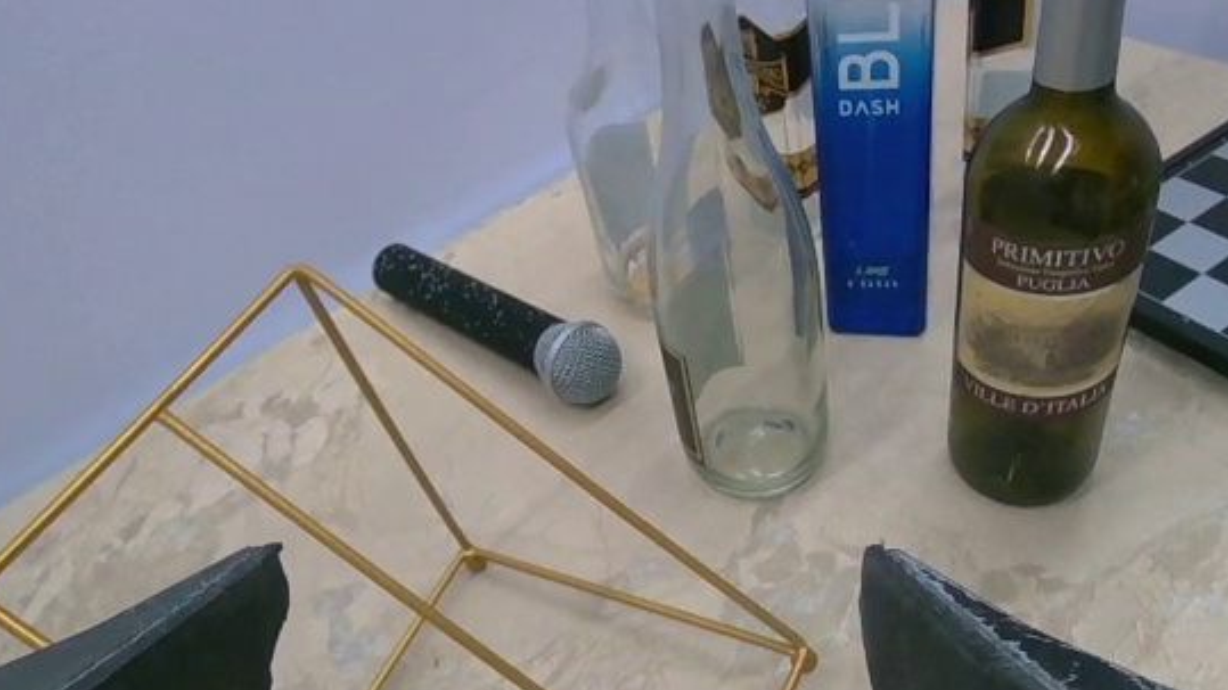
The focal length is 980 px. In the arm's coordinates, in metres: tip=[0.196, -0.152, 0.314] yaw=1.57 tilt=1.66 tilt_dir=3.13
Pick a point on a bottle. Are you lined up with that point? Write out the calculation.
Bottle: pixel (1067, 165)
Spot straight below the gripper: below the picture
Offset right in the picture ~ 0.159 m
Offset up in the picture ~ 0.238 m
Picture right, in the arm's axes = (cos(yaw), sin(yaw)) = (cos(1.57), sin(1.57)) = (0.001, 1.000)
Picture up, in the arm's axes = (-sin(yaw), cos(yaw)) = (-1.000, 0.001)
Move = offset right * picture right + offset up * picture up = 0.159 * (0.001, 1.000) + 0.238 * (-1.000, 0.001) = (-0.238, 0.159) m
Target = tip + move = (0.196, -0.152) + (-0.238, 0.159) = (-0.042, 0.007) m
Length of the move = sqrt((-0.238)**2 + 0.159**2) = 0.286 m
Lined up (within 0.02 m)? 0.286 >= 0.02, so no
